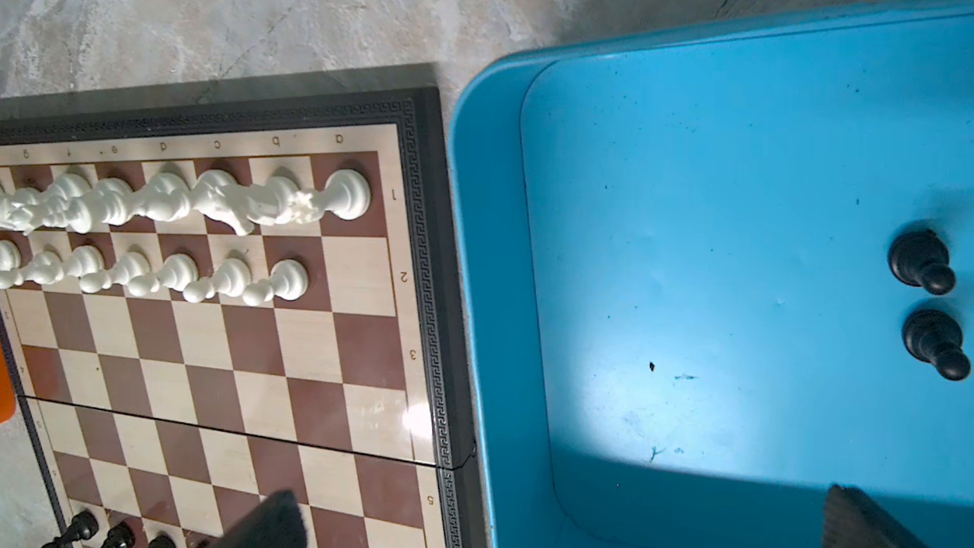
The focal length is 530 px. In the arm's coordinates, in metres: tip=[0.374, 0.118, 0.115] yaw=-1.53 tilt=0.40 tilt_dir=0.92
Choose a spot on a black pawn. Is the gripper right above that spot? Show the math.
Black pawn: pixel (930, 331)
Where the gripper would land: (644, 303)
Error right in the picture: about 0.086 m
Error up in the picture: about 0.004 m
Picture right, in the arm's axes = (cos(yaw), sin(yaw)) = (cos(-1.53), sin(-1.53)) = (0.041, -0.999)
Picture up, in the arm's axes = (-sin(yaw), cos(yaw)) = (0.999, 0.041)
Move = error right * picture right + error up * picture up = 0.086 * (0.041, -0.999) + 0.004 * (0.999, 0.041) = (0.008, -0.086) m
Goal = tip + move = (0.374, 0.118) + (0.008, -0.086) = (0.382, 0.032) m
Distance to move = sqrt(0.008^2 + (-0.086)^2) = 0.086 m
Lined up (within 0.02 m)? 0.086 >= 0.02, so no
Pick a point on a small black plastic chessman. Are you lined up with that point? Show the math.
Small black plastic chessman: pixel (81, 528)
Where the gripper would land: (644, 303)
Error right in the picture: about -0.322 m
Error up in the picture: about -0.161 m
Picture right, in the arm's axes = (cos(yaw), sin(yaw)) = (cos(-1.53), sin(-1.53)) = (0.041, -0.999)
Picture up, in the arm's axes = (-sin(yaw), cos(yaw)) = (0.999, 0.041)
Move = error right * picture right + error up * picture up = -0.322 * (0.041, -0.999) + (-0.161) * (0.999, 0.041) = (-0.174, 0.315) m
Goal = tip + move = (0.374, 0.118) + (-0.174, 0.315) = (0.200, 0.433) m
Distance to move = sqrt((-0.174)^2 + 0.315^2) = 0.360 m
Lined up (within 0.02 m)? 0.360 >= 0.02, so no
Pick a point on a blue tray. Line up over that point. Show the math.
Blue tray: pixel (697, 179)
Where the gripper would land: (644, 303)
Error right in the picture: about 0.016 m
Error up in the picture: about 0.043 m
Picture right, in the arm's axes = (cos(yaw), sin(yaw)) = (cos(-1.53), sin(-1.53)) = (0.041, -0.999)
Picture up, in the arm's axes = (-sin(yaw), cos(yaw)) = (0.999, 0.041)
Move = error right * picture right + error up * picture up = 0.016 * (0.041, -0.999) + 0.043 * (0.999, 0.041) = (0.044, -0.014) m
Goal = tip + move = (0.374, 0.118) + (0.044, -0.014) = (0.418, 0.104) m
Distance to move = sqrt(0.044^2 + (-0.014)^2) = 0.046 m
Lined up to begin with (within 0.02 m)? 0.046 >= 0.02, so no
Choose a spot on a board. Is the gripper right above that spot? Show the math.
Board: pixel (200, 406)
Where the gripper would land: (644, 303)
Error right in the picture: about -0.216 m
Error up in the picture: about -0.071 m
Picture right, in the arm's axes = (cos(yaw), sin(yaw)) = (cos(-1.53), sin(-1.53)) = (0.041, -0.999)
Picture up, in the arm's axes = (-sin(yaw), cos(yaw)) = (0.999, 0.041)
Move = error right * picture right + error up * picture up = -0.216 * (0.041, -0.999) + (-0.071) * (0.999, 0.041) = (-0.080, 0.213) m
Goal = tip + move = (0.374, 0.118) + (-0.080, 0.213) = (0.294, 0.331) m
Distance to move = sqrt((-0.080)^2 + 0.213^2) = 0.228 m
Lined up (within 0.02 m)? 0.228 >= 0.02, so no
